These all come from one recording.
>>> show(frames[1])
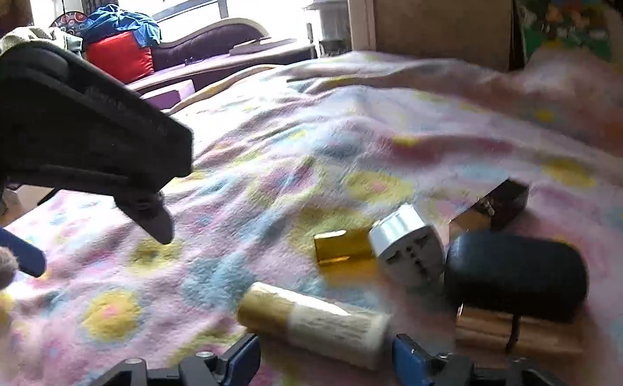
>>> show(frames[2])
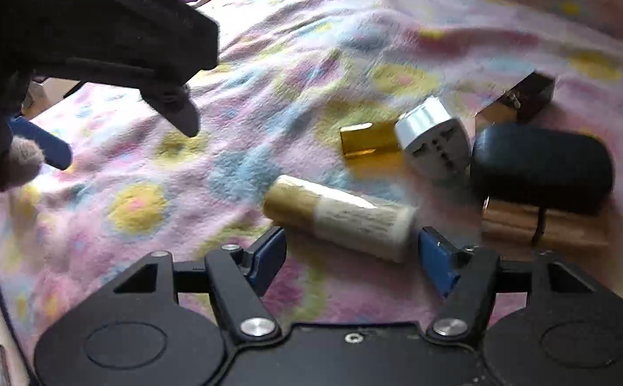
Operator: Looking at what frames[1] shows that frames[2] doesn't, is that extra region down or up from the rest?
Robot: up
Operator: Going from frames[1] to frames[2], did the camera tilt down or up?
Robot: down
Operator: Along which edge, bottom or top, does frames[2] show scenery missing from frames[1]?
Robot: bottom
